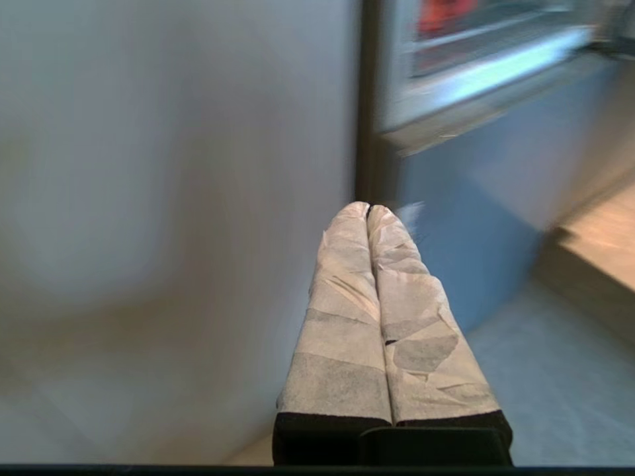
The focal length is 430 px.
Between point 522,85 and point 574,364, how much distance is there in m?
0.887

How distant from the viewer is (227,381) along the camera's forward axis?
0.841 meters

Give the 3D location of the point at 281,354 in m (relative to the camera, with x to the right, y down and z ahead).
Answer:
(-0.078, 0.239, 0.897)

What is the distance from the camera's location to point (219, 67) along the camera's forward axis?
1.480 ft

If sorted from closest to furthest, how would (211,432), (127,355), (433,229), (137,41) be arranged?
(137,41) < (127,355) < (433,229) < (211,432)

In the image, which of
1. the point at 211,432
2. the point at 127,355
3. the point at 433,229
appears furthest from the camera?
the point at 211,432

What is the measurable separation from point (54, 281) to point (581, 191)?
1.536 meters

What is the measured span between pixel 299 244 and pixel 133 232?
27.3 centimetres

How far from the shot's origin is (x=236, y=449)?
1060mm

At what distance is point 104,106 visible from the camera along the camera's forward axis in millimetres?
411

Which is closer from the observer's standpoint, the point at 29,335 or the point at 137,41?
the point at 137,41

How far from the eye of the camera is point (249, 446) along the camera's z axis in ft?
3.574

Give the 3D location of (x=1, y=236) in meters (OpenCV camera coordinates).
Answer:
(-0.308, -0.002, 0.428)

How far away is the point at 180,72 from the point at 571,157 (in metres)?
0.918

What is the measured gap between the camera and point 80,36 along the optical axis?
0.366 meters

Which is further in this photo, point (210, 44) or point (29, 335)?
point (29, 335)

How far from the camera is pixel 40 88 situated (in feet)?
1.222

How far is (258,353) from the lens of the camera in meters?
0.848

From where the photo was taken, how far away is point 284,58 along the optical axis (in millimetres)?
487

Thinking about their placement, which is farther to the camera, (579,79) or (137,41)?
(579,79)

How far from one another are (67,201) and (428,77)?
516mm

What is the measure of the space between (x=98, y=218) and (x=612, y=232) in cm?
176.4

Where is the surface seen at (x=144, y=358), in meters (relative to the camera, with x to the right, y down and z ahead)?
(-0.264, 0.182, 0.661)
